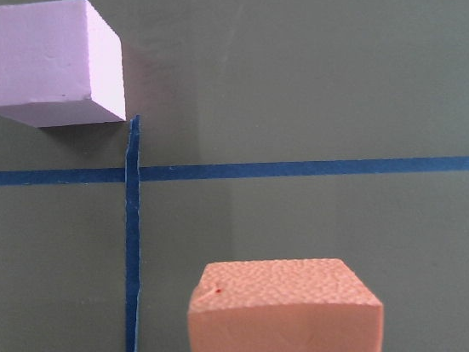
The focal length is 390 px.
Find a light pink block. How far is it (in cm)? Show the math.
Pixel: (278, 305)
Endpoints: (189, 305), (382, 305)
Apparent span = 382 - 189 = 193 px
True span ≈ 5.3 cm
Distance = focal length · true span / apparent span = 390 · 5.3 / 193 = 10.7 cm
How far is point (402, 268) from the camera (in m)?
0.264
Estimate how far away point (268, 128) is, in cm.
27.7
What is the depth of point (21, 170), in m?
0.270
